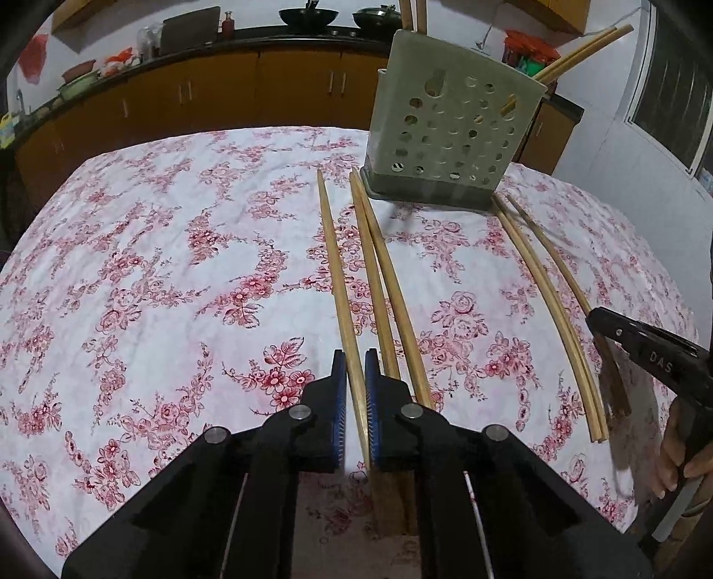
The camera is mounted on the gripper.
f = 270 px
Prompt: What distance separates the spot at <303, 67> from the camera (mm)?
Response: 953

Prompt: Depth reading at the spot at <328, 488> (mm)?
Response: 94

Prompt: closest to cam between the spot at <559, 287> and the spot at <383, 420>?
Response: spot at <383, 420>

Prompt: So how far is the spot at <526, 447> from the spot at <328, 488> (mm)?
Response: 80

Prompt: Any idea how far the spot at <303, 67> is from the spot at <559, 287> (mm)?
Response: 1343

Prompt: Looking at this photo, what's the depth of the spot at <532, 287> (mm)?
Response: 190

